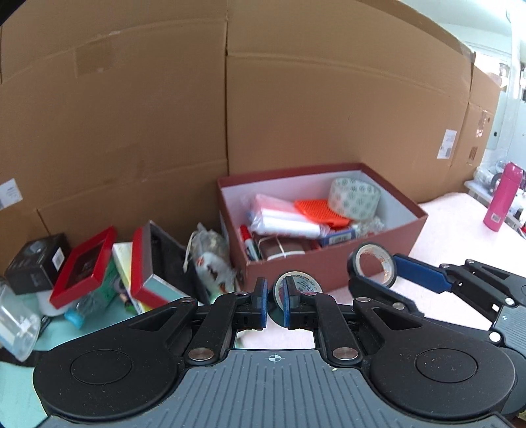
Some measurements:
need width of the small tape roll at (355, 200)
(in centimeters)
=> 8.5 cm
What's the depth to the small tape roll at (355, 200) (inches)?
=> 14.9 in
